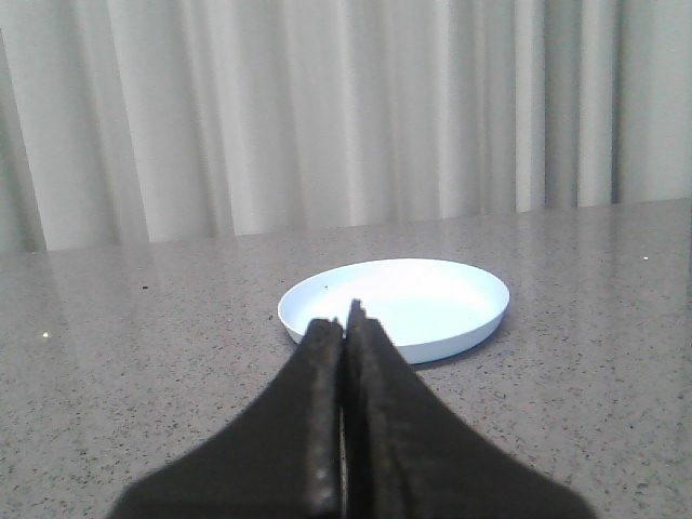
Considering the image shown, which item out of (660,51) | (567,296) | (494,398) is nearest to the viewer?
(494,398)

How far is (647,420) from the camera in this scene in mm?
279

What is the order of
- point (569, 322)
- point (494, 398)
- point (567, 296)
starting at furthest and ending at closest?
point (567, 296) > point (569, 322) > point (494, 398)

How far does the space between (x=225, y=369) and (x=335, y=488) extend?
333 millimetres

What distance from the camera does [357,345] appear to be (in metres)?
0.107

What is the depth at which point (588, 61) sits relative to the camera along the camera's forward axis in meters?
0.708

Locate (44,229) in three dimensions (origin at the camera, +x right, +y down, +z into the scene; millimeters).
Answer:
(-444, -8, 785)

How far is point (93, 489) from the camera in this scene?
0.267 m

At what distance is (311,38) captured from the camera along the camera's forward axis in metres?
0.704

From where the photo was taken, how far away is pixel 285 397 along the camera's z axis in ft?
0.273

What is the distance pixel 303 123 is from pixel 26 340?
1.393ft

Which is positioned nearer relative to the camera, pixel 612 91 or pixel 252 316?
pixel 252 316

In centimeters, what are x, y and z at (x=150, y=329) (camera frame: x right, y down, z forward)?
(-17.0, 8.1, 46.1)

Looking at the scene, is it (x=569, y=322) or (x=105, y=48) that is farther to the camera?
(x=105, y=48)

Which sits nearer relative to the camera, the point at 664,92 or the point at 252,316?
the point at 252,316

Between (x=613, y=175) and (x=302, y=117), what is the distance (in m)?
0.453

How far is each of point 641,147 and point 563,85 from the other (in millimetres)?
144

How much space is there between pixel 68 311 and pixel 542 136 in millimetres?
619

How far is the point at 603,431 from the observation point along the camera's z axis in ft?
0.897

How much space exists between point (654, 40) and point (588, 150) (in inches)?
6.38

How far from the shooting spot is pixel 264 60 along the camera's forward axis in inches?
27.98

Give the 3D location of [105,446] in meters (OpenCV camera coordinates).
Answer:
(-0.136, 0.119, 0.302)

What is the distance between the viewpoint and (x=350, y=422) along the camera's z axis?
0.327 feet
